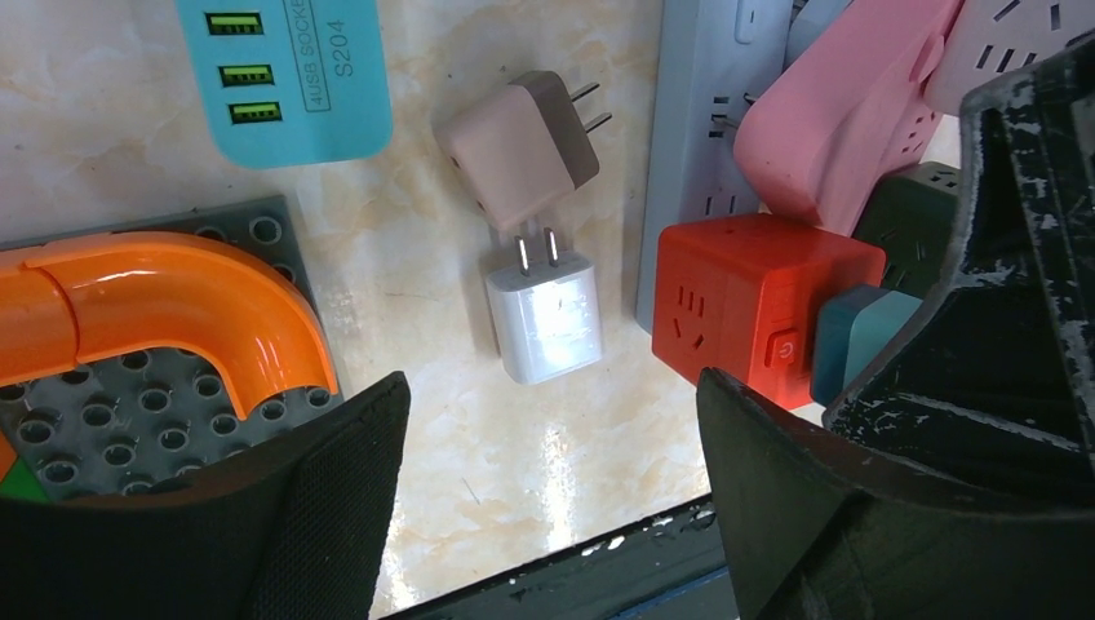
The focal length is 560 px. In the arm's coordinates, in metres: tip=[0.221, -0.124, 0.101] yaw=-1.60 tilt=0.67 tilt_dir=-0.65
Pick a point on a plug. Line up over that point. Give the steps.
Plug: pixel (541, 293)
Spot straight below the gripper: (463, 288)
Error right in the image ≈ 0.023 m
Error up in the image ≈ 0.002 m
Image right, in the arm's axes = (cos(yaw), sin(yaw)) = (cos(-1.60), sin(-1.60)) = (-0.029, -1.000)
Image up, in the arm's axes = (-sin(yaw), cos(yaw)) = (1.000, -0.029)
Move = error right × image right + error up × image up = 0.023 × (-0.029, -1.000) + 0.002 × (1.000, -0.029) = (0.001, -0.023) m
Goal = tip + move = (0.221, -0.124) + (0.001, -0.023) = (0.222, -0.147) m
Distance to move = √(0.001² + (-0.023)²) = 0.023 m
Lined up before the move (within 0.02 m)? 0.023 ≥ 0.02, so no
